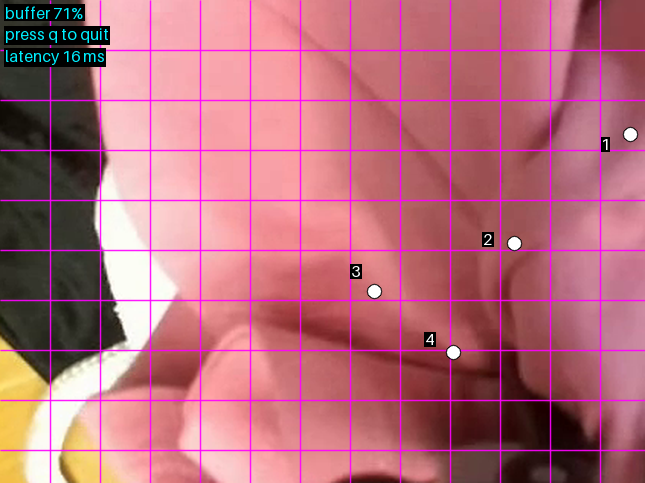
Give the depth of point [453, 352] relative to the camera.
16 cm
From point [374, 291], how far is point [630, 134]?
4 cm
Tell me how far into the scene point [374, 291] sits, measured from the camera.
16 cm
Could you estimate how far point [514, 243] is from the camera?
15 cm
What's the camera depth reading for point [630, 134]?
15 cm
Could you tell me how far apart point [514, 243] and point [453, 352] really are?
2 cm
